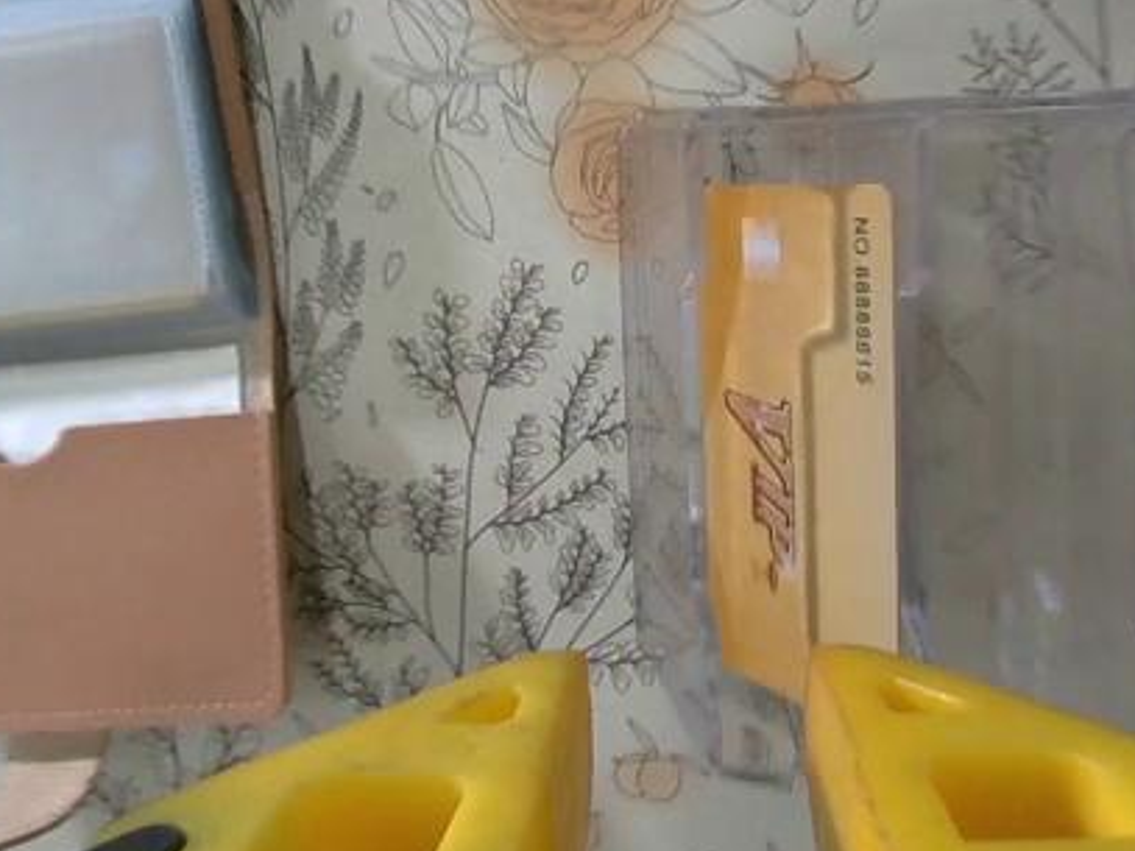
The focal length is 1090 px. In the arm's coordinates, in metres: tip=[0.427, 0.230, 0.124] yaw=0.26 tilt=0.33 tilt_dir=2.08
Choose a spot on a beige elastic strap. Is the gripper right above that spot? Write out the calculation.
Beige elastic strap: pixel (37, 793)
Where the gripper would land: (737, 432)
Gap right in the image: about -0.135 m
Gap up in the image: about -0.074 m
Image right, in the arm's axes = (cos(yaw), sin(yaw)) = (cos(0.26), sin(0.26)) = (0.966, 0.257)
Image up, in the arm's axes = (-sin(yaw), cos(yaw)) = (-0.257, 0.966)
Move = gap right * image right + gap up * image up = -0.135 * (0.966, 0.257) + (-0.074) * (-0.257, 0.966) = (-0.111, -0.106) m
Target = tip + move = (0.427, 0.230) + (-0.111, -0.106) = (0.316, 0.124) m
Distance to move = sqrt((-0.111)^2 + (-0.106)^2) = 0.153 m
Lined up (within 0.02 m)? 0.153 >= 0.02, so no
